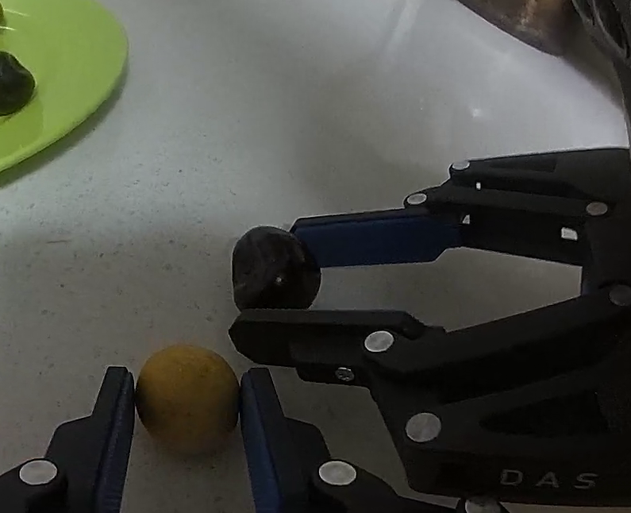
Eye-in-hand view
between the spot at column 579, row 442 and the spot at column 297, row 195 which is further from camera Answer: spot at column 297, row 195
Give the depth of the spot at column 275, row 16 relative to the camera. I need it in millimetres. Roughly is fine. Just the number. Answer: 329
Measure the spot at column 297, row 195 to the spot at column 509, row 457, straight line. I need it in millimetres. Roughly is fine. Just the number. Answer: 149
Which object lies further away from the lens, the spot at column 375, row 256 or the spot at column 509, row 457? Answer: spot at column 375, row 256
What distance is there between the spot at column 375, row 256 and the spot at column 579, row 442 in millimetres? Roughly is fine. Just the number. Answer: 100
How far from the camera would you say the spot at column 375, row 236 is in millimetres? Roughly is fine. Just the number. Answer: 158
